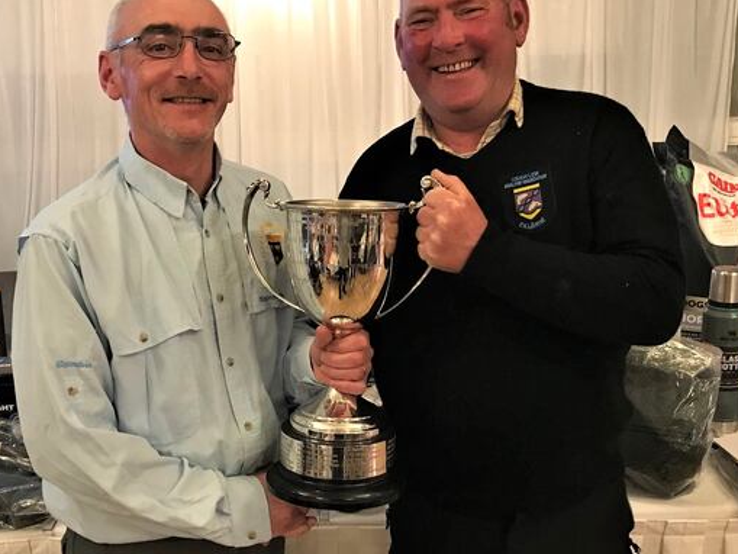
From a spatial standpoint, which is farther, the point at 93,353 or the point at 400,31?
the point at 400,31

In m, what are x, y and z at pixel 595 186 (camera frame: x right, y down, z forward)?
(0.32, -0.13, 1.11)

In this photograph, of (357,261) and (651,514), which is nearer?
(357,261)

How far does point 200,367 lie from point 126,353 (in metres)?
0.10

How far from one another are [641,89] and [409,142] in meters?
3.83

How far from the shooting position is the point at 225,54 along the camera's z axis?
107 centimetres

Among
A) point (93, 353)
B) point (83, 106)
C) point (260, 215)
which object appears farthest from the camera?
point (83, 106)

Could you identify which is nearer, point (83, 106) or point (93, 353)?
point (93, 353)

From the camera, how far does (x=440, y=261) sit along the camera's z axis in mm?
1018

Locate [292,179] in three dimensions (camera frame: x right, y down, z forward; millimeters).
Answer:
(-463, -588, 4562)

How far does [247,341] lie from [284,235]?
0.54 ft

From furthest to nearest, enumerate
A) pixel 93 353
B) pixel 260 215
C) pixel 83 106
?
pixel 83 106, pixel 260 215, pixel 93 353

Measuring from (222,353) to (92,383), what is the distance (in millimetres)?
181

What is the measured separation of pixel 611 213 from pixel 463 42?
32 centimetres

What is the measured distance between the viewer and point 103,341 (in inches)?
40.1

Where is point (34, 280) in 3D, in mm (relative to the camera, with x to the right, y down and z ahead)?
(-431, 5, 968)

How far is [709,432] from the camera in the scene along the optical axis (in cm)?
134

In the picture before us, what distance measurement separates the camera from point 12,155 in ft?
14.1

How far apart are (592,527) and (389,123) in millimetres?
3639

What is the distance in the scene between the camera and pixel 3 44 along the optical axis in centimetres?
416

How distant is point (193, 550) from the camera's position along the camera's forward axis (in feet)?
3.56

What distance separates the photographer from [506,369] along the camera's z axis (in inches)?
43.7

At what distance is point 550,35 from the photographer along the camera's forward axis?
447 cm
